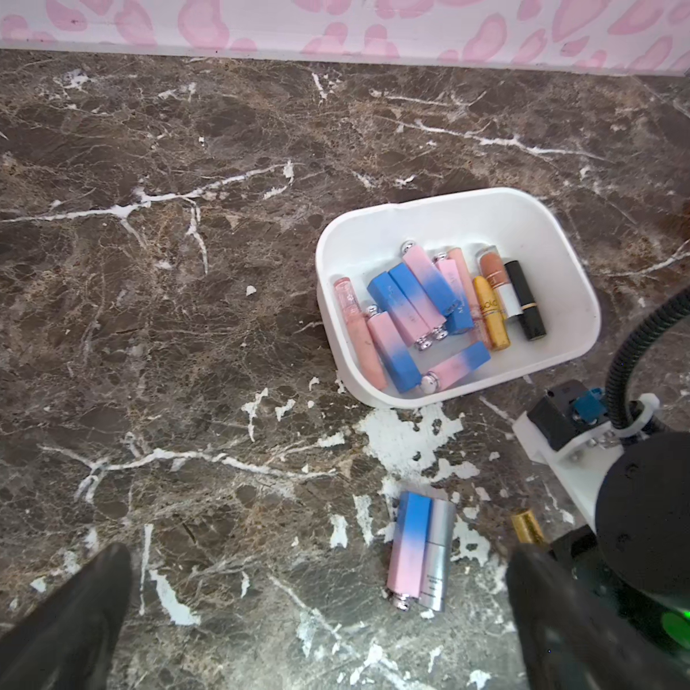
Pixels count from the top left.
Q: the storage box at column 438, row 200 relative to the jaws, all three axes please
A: 109 millimeters right, 38 millimeters up and 309 millimeters forward.
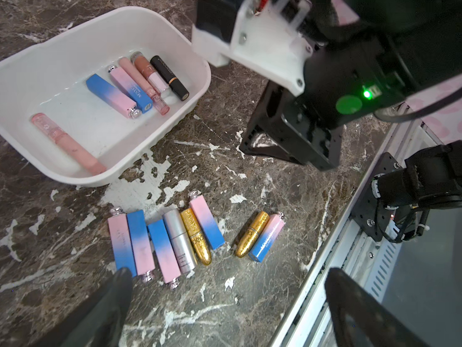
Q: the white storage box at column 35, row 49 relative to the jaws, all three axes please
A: 221 millimeters left, 85 millimeters up and 204 millimeters forward.
